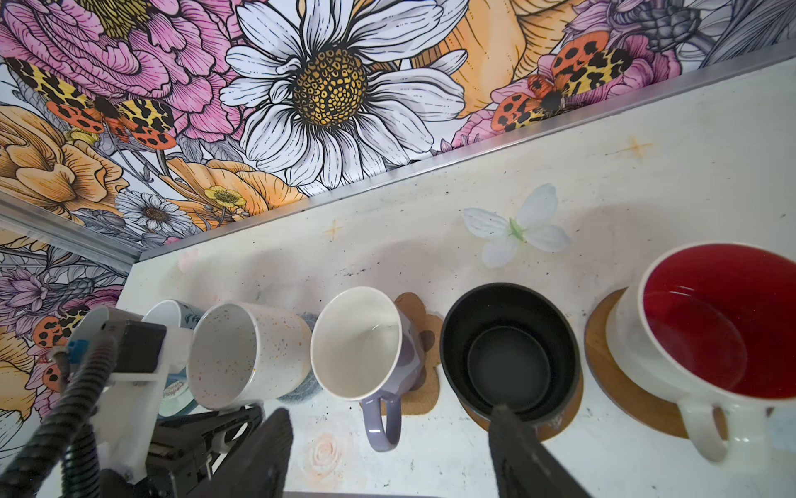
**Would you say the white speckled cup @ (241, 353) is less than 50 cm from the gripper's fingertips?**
Yes

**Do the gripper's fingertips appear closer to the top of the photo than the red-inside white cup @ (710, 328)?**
No

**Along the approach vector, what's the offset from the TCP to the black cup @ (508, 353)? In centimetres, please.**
13 cm

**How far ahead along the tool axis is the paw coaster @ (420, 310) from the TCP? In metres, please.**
0.20 m

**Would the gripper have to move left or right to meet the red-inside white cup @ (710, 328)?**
Right

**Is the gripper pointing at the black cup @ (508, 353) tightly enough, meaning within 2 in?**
No

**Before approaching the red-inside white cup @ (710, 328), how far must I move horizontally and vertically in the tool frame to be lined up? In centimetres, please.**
Right: 24 cm and down: 5 cm

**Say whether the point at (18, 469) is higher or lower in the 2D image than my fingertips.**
Lower

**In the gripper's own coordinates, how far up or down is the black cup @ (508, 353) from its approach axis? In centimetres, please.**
Down: 10 cm

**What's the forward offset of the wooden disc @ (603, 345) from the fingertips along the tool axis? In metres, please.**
0.12 m

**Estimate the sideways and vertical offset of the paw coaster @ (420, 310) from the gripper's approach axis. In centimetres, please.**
Right: 4 cm and down: 10 cm

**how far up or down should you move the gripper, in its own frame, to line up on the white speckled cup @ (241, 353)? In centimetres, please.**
Down: 14 cm

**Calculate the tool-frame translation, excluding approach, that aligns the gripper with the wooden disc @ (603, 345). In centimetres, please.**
Right: 18 cm and down: 7 cm

